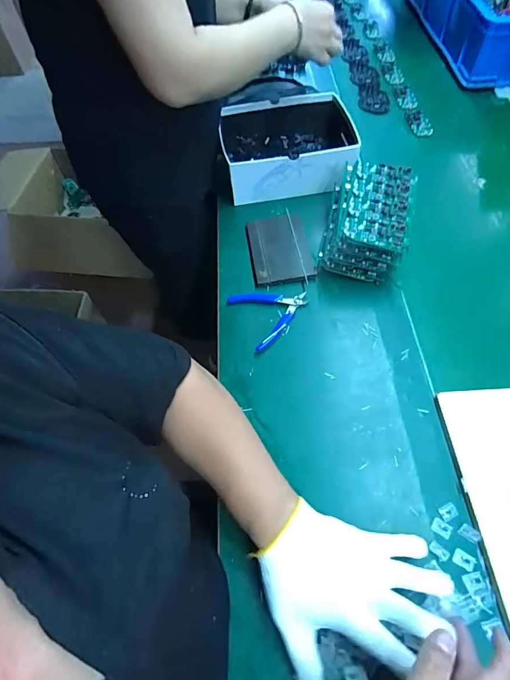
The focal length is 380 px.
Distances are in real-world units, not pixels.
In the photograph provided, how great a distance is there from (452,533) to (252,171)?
2.027 feet

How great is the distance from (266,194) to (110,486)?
0.610 meters

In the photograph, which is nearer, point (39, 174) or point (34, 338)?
point (34, 338)

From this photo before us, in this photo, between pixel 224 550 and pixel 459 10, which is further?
pixel 459 10

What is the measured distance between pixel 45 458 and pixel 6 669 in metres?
0.099

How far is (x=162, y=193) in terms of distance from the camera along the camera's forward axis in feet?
2.394

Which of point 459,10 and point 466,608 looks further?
point 459,10

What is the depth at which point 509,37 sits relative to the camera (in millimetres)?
905

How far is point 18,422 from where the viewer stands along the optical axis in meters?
0.223

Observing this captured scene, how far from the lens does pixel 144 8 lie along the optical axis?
0.413 meters

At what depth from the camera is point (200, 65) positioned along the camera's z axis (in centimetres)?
47.0

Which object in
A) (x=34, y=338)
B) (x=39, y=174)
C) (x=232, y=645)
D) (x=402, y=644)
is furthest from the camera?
(x=39, y=174)

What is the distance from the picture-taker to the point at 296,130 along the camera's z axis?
0.806 metres

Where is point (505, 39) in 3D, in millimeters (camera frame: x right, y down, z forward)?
(590, -708, 910)

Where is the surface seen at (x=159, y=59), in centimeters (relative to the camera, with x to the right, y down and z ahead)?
(-11.5, -33.5, 46.1)

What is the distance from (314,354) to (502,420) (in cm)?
25.3

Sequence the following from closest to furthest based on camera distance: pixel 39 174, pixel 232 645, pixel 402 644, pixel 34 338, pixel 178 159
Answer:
pixel 34 338 < pixel 402 644 < pixel 232 645 < pixel 178 159 < pixel 39 174

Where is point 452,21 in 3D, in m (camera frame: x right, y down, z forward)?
(0.529, -0.854, 1.034)

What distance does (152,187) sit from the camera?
717 millimetres

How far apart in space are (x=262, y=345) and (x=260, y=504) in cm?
23.2

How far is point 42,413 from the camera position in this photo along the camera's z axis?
0.793ft

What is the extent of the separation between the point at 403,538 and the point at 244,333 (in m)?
0.339

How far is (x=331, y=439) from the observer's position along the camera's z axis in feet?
1.638
